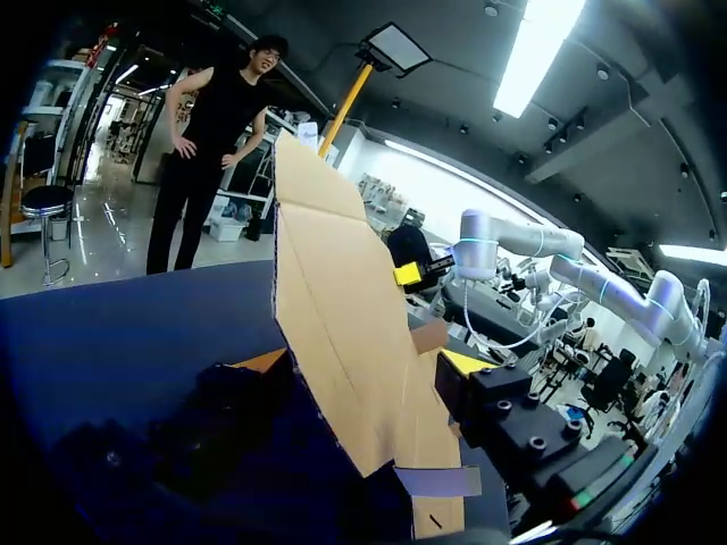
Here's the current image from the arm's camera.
How far back from the lens is the spot at column 523, row 143? Answer in a sentence. Along the camera's viewing axis, the spot at column 523, row 143 is 10.0 feet out.
Which object has the greater depth, the spot at column 230, row 293 or the spot at column 403, row 108? Answer in a sentence. Looking at the spot at column 230, row 293 and the spot at column 403, row 108, the one further back is the spot at column 403, row 108.
I want to know how far the spot at column 358, row 181 is from the camera. Answer in a sentence. The depth of the spot at column 358, row 181 is 16.2 feet.
